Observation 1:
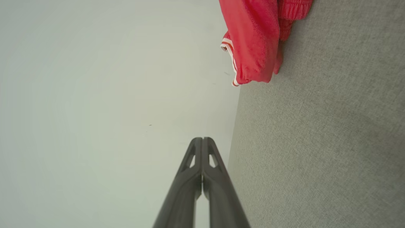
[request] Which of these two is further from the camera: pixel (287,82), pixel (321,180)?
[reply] pixel (287,82)
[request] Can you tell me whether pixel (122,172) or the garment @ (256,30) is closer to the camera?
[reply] the garment @ (256,30)
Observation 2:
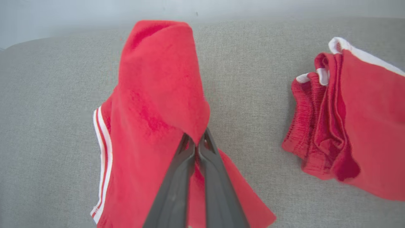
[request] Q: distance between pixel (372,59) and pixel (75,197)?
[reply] ~42.1 cm
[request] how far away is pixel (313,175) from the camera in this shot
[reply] ~17.6 cm
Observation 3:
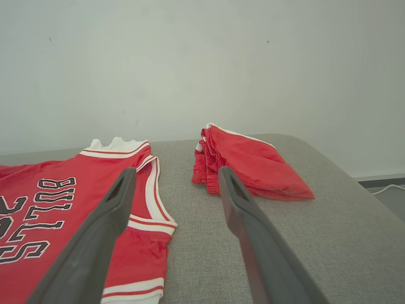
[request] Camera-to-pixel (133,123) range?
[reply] ~60.3 cm
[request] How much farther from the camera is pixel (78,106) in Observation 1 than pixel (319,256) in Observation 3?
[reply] 28.4 cm
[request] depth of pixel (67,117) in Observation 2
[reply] ~25.5 cm
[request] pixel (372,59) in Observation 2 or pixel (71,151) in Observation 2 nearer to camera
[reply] pixel (372,59) in Observation 2
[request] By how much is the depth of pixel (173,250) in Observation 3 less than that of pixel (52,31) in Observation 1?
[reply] 21.8 cm
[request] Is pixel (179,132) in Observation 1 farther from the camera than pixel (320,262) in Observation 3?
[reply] yes
